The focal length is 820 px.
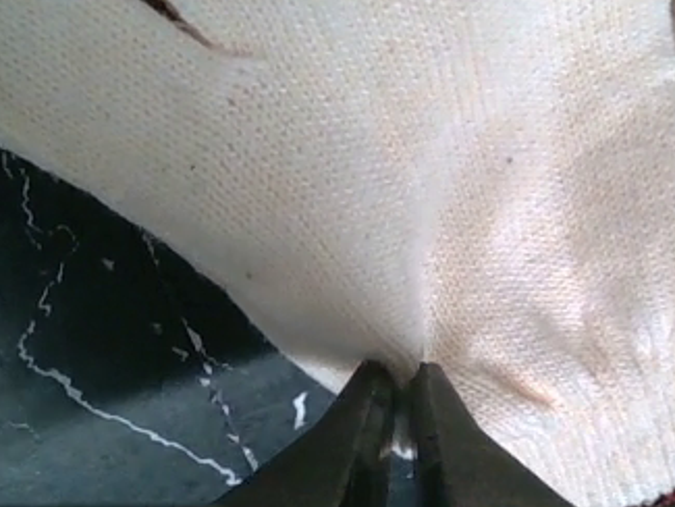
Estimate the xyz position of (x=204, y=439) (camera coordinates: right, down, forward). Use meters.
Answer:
(-0.025, 0.036, 0.158)

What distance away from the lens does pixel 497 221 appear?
14.9 cm

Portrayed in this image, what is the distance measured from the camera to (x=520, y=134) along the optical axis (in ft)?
0.472

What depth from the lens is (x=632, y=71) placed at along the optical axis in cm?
14.4

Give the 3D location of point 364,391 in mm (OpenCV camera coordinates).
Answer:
(4, 21, 124)

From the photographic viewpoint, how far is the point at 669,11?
0.463 feet

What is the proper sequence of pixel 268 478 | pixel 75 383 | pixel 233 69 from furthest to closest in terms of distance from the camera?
pixel 75 383 > pixel 233 69 > pixel 268 478

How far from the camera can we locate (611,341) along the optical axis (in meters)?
0.159

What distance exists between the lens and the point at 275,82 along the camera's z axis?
0.122 metres

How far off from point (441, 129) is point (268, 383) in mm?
60

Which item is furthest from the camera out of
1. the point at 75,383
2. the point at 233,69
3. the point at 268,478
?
the point at 75,383

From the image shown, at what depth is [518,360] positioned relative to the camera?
0.156m

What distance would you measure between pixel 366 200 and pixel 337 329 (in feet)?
0.078

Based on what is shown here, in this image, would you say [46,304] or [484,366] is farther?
[484,366]

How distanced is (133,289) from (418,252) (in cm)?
4.9

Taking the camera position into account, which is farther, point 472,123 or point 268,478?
point 472,123

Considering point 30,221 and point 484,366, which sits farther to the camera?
point 484,366

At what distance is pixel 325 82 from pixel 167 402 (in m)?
0.066

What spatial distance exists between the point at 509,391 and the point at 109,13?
9.8cm

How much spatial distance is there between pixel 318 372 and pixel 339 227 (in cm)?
3.2

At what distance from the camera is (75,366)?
0.140 meters

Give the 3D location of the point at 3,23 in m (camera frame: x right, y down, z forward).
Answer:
(-0.043, -0.029, 0.108)

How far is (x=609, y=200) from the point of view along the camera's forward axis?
152mm
